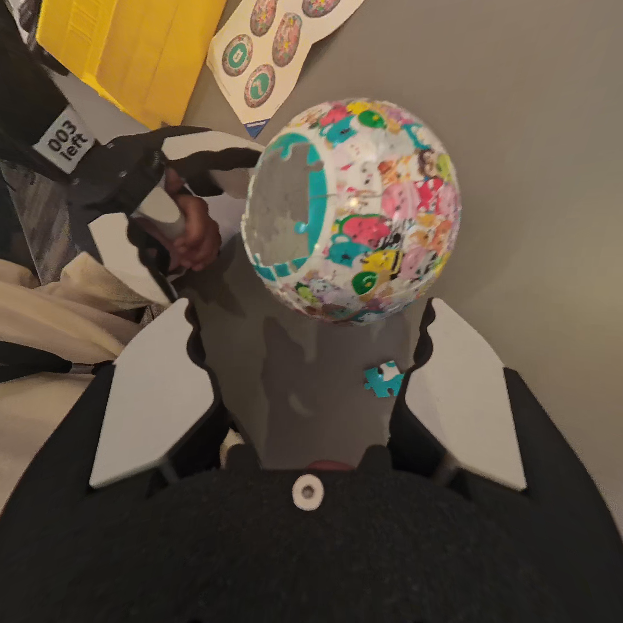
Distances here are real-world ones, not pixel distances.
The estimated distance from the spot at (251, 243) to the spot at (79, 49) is 518 mm.
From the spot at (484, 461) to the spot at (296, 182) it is 116 mm.
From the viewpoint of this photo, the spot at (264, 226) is 133 mm away.
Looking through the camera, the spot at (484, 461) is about 58 mm away.
